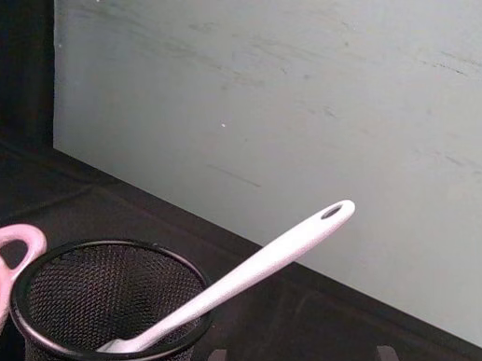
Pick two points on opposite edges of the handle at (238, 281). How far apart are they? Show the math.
True size ≈ 1.0 cm
Edges: (232, 271), (244, 289)
Size in the image = √((244 − 232)² + (289 − 271)²) = 22 px
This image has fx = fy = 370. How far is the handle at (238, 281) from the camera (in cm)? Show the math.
Distance from the camera = focal length × true size / size in the image = 370 × 1.0 / 22 = 16.8 cm
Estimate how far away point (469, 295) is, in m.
0.701
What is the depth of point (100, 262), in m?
0.205
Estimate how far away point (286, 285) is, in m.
0.393
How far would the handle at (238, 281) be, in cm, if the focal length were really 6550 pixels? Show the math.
Distance from the camera = focal length × true size / size in the image = 6550 × 1.0 / 22 = 297.7 cm
